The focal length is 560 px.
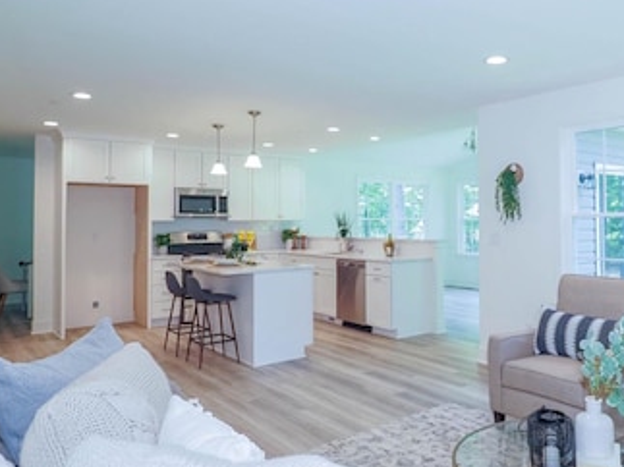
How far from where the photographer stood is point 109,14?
3.13 m

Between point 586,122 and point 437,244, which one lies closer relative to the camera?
point 586,122

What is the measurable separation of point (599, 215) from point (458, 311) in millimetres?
4347

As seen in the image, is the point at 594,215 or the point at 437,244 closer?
the point at 594,215

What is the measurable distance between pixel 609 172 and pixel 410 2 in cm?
246

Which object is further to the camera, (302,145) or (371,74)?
(302,145)

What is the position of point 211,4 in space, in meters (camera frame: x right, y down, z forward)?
(-0.49, -1.17, 2.92)

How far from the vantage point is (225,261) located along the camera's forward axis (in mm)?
6402

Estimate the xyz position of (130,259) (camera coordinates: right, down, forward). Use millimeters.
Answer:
(-2451, 360, 8139)

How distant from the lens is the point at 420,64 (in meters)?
3.83

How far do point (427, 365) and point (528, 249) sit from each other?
58.5 inches

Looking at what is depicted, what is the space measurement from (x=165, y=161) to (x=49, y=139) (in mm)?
1356

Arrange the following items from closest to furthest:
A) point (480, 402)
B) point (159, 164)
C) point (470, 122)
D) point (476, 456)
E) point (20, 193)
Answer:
1. point (476, 456)
2. point (480, 402)
3. point (470, 122)
4. point (159, 164)
5. point (20, 193)

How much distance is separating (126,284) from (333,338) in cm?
321

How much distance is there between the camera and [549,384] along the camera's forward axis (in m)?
3.11

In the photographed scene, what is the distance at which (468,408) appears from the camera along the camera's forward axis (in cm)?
394

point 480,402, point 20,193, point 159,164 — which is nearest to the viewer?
point 480,402

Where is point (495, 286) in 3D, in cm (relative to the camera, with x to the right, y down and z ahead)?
(172, 49, 495)

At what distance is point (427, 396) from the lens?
4.28m

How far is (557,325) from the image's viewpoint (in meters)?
3.47

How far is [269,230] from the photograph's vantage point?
900 cm

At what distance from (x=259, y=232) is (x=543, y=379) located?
245 inches

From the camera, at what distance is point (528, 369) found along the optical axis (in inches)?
128
